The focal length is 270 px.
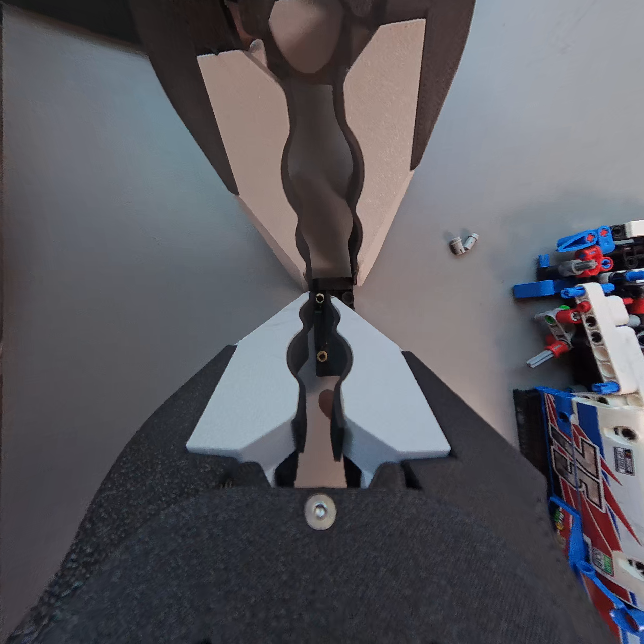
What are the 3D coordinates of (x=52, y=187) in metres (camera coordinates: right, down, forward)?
(-0.151, -0.075, 0.151)

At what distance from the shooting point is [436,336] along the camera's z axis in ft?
0.541

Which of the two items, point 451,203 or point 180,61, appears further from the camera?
point 451,203

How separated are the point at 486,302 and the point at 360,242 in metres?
0.096

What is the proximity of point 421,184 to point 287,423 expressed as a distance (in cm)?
15.9

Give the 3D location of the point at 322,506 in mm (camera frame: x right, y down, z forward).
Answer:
(0, 36, 52)

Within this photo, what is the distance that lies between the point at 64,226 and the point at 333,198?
0.153 metres

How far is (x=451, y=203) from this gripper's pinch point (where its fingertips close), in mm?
98

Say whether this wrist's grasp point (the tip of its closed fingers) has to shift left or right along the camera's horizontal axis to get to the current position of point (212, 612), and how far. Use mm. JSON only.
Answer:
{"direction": "left", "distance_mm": 16}

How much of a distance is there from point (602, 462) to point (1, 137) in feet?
1.175

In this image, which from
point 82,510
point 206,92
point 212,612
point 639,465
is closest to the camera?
point 212,612

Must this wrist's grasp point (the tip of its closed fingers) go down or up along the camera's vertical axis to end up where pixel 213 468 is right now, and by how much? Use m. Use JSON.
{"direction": "down", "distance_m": 0.047}

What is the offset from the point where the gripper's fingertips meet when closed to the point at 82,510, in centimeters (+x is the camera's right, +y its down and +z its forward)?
(-13.7, 12.2, 0.2)

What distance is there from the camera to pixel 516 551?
4.8 cm

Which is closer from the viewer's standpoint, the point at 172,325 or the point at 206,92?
the point at 206,92

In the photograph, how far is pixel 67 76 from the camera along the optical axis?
150mm

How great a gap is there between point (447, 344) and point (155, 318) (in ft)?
0.572

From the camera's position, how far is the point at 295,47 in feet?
0.320

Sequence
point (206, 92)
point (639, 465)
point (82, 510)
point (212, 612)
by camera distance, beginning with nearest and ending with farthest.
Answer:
point (212, 612) → point (206, 92) → point (639, 465) → point (82, 510)

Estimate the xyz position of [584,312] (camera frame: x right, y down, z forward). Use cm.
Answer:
(13.4, -0.5, 13.8)

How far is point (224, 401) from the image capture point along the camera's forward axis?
0.076 meters

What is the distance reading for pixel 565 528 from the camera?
0.150m

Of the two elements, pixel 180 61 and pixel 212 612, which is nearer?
pixel 212 612

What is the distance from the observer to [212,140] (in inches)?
3.72

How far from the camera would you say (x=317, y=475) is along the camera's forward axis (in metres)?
0.162

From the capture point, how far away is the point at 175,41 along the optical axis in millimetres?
78

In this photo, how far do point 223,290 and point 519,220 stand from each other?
0.184 metres
